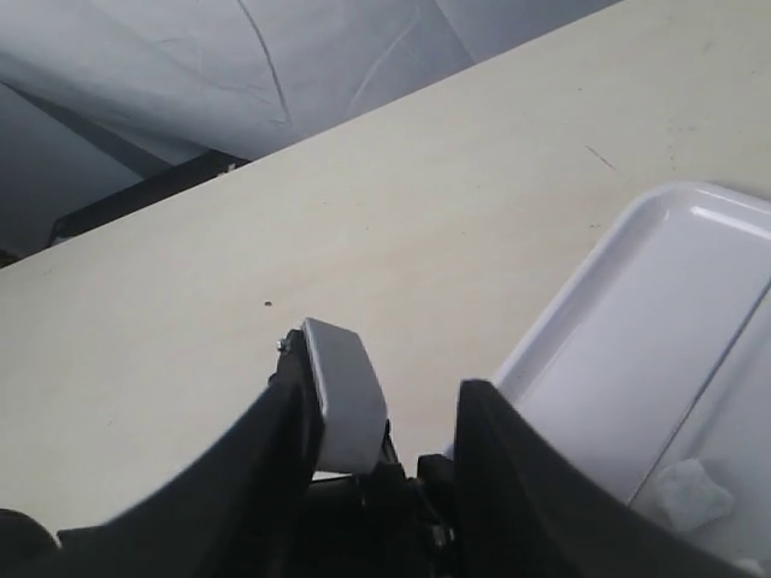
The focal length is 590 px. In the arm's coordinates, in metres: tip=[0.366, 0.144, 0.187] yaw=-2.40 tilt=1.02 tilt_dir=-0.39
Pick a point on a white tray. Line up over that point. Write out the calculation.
White tray: pixel (606, 376)
Spot straight below the gripper: (635, 529)
Error right in the image ≈ 0.000 m
Error up in the image ≈ 0.072 m
Image right, in the arm's axes = (cos(yaw), sin(yaw)) = (cos(-2.40), sin(-2.40)) = (-0.737, -0.675)
Image up, in the arm's axes = (-sin(yaw), cos(yaw)) = (0.675, -0.737)
Move = error right * image right + error up * image up = 0.000 * (-0.737, -0.675) + 0.072 * (0.675, -0.737) = (0.049, -0.053) m
New position = tip + move = (0.366, 0.144) + (0.049, -0.053) = (0.415, 0.091) m
Length of the move = sqrt(0.049^2 + (-0.053)^2) = 0.072 m
Lined up before the move (within 0.02 m)? 0.072 >= 0.02, so no
